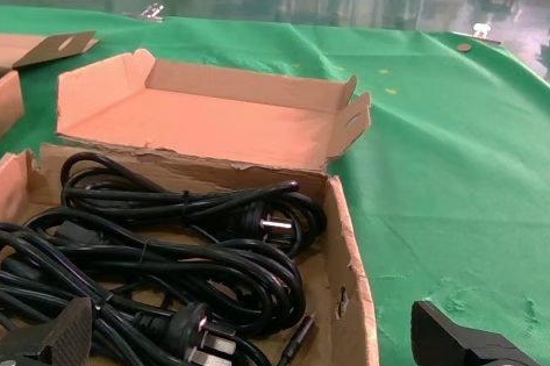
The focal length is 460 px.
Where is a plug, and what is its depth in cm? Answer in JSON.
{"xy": [186, 335], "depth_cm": 23.0}
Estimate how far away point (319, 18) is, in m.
2.718
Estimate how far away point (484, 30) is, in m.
2.523
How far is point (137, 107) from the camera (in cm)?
48.4
